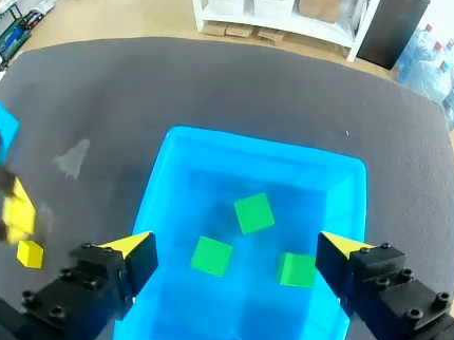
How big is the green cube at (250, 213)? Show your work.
Real size ≈ 2.9 cm
Edges: (237, 218), (269, 208)
Apparent size = √((269 - 237)² + (218 - 208)²) = 34 px
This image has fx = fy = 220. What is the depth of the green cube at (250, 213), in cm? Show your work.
Depth = focal length × real size / apparent size = 220 × 2.9 / 34 = 18.8 cm
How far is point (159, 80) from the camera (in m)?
0.298
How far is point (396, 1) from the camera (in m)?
0.820
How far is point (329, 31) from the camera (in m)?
1.200
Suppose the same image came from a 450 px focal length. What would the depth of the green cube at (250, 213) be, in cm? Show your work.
Depth = focal length × real size / apparent size = 450 × 2.9 / 34 = 38.4 cm
